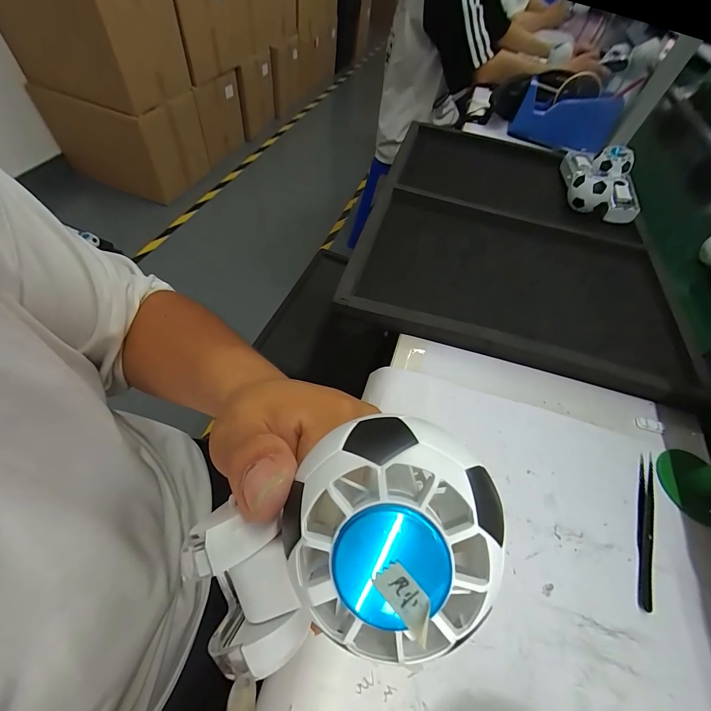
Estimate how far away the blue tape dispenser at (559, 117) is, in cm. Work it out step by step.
Edges: (518, 109), (615, 127)
Actual size across the view ~ 22.9 cm
Size in pixels = sqrt((615 - 518)**2 + (127 - 109)**2) = 99 px
Focal length ~ 330 px
Distance = focal length * actual size / size in pixels = 330 * 22.9 / 99 = 76.3 cm
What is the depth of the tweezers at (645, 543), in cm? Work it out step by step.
Edges: (645, 462), (644, 612)
Actual size across the view ~ 12.9 cm
Size in pixels = sqrt((645 - 644)**2 + (612 - 462)**2) = 150 px
Distance = focal length * actual size / size in pixels = 330 * 12.9 / 150 = 28.4 cm
